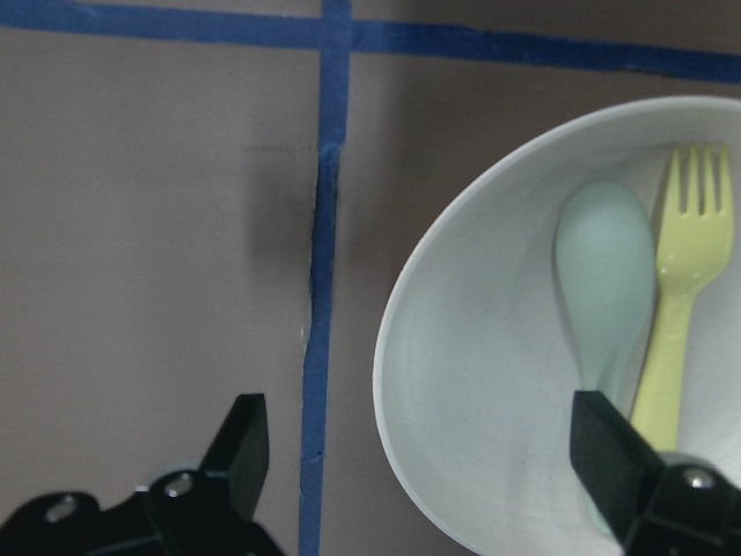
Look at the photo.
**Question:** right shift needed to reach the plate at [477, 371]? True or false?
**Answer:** true

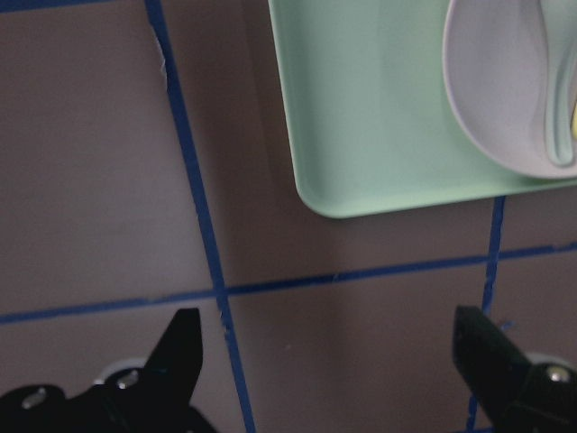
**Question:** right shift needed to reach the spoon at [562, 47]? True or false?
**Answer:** true

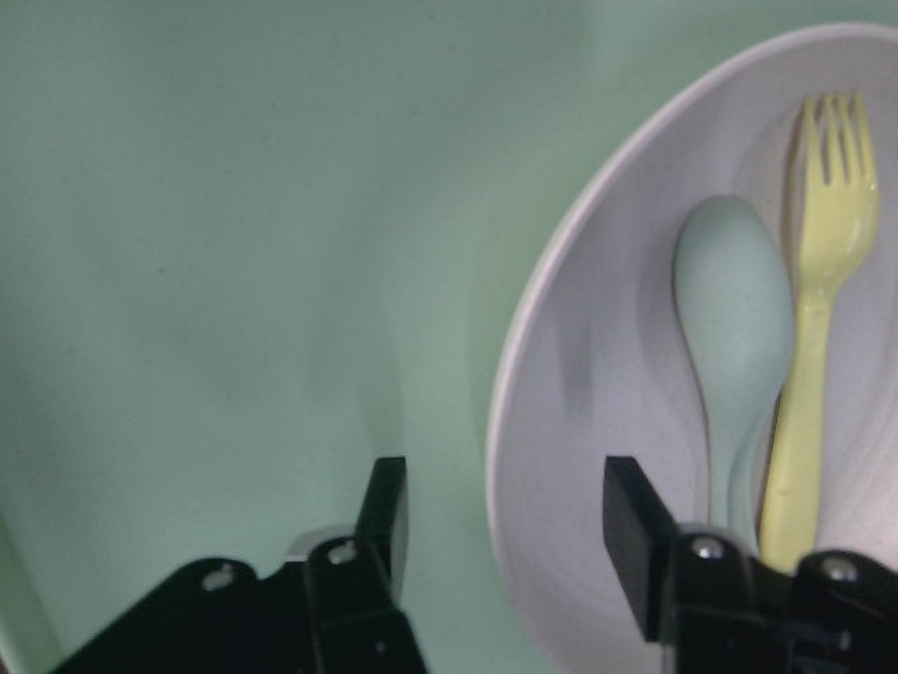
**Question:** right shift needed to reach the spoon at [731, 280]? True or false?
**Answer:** true

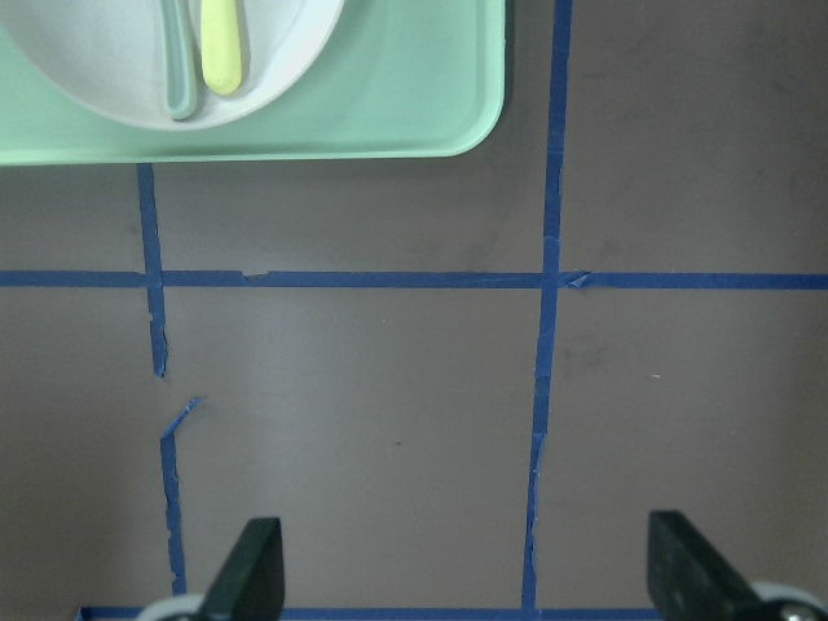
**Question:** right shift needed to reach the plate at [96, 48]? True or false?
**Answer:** false

